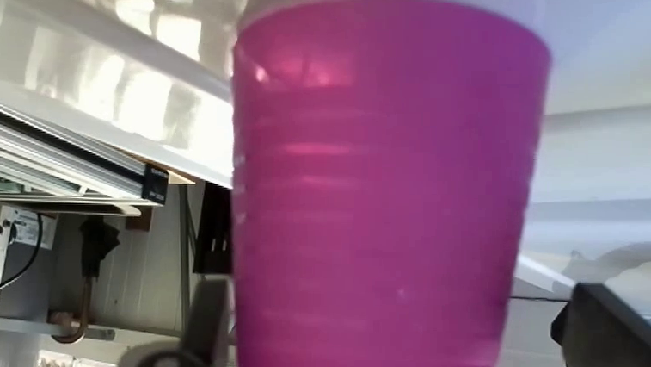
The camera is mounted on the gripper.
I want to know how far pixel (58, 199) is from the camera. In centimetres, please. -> 71.7
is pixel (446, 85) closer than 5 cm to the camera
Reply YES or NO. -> NO
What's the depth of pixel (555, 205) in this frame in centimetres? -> 31.3
